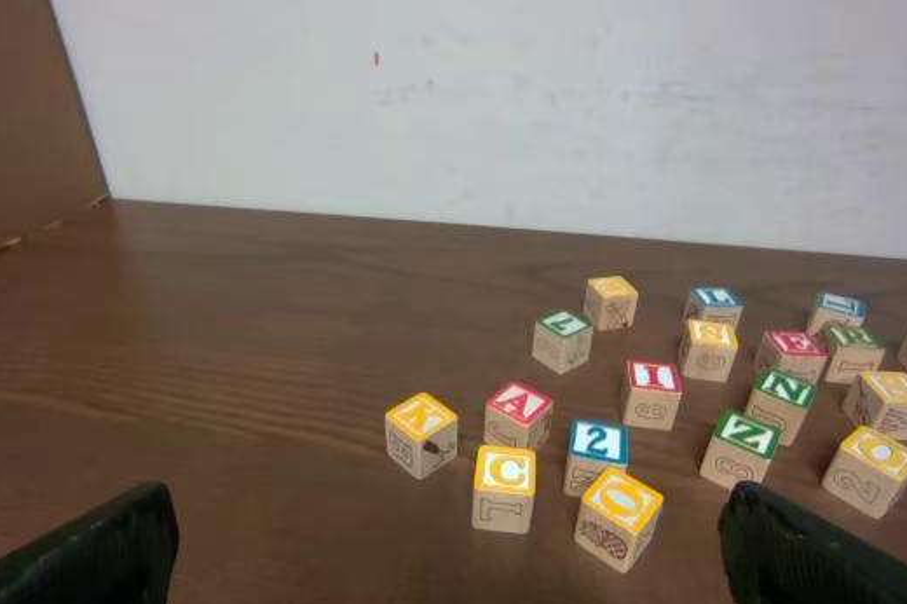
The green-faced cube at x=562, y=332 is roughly 3.9 cm across.
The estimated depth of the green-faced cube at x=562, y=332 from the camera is 38.8 cm.
